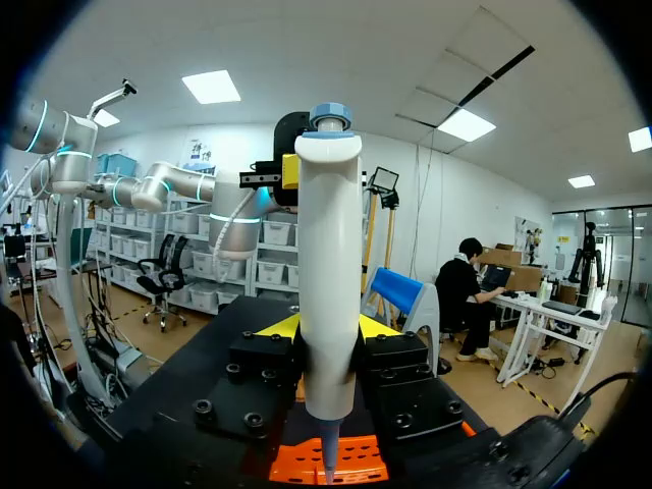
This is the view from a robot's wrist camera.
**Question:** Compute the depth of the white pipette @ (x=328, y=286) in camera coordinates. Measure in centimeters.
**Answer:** 7.0

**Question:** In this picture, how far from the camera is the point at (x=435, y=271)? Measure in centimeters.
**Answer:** 286.3

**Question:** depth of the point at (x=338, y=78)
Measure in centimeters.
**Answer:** 168.7

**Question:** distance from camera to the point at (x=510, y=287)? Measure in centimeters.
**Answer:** 201.2

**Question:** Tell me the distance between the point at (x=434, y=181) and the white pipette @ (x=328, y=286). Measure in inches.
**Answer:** 131.5

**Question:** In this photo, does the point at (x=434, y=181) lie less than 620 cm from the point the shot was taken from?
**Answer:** yes

